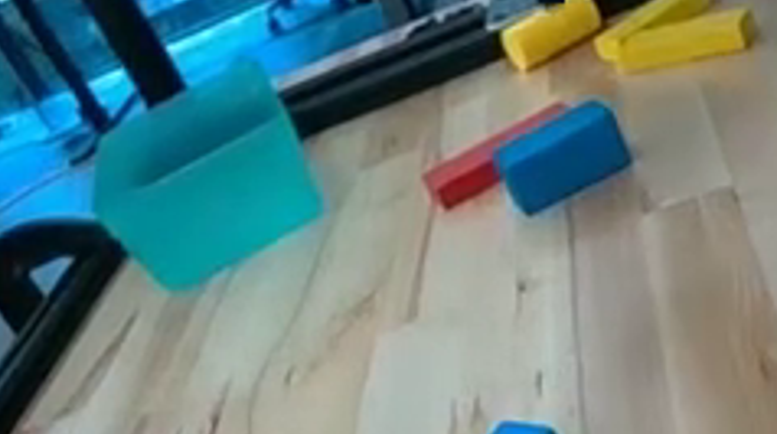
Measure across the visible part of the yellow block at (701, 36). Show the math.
Actual size: about 8.0 cm
Edge pixels: (622, 53), (753, 26)
Size in pixels = sqrt((753 - 622)^2 + (53 - 26)^2) = 134 px
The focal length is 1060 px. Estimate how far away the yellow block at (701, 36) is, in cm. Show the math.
Distance from the camera = focal length * actual size / size in pixels = 1060 * 8.0 / 134 = 63.3 cm
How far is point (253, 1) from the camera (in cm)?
399.0
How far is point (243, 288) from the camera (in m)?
0.613
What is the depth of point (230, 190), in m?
0.629
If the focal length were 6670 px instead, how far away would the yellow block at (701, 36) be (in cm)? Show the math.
Distance from the camera = focal length * actual size / size in pixels = 6670 * 8.0 / 134 = 398.2 cm
